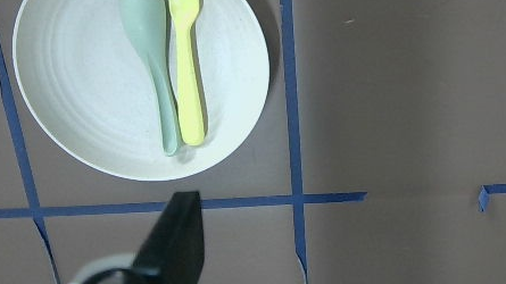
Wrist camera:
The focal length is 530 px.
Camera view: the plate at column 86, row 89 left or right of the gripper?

left

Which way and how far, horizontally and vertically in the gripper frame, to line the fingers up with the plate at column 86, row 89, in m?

0.215 to the left, then 0.034 down

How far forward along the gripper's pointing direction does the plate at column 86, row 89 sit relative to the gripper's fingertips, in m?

0.281

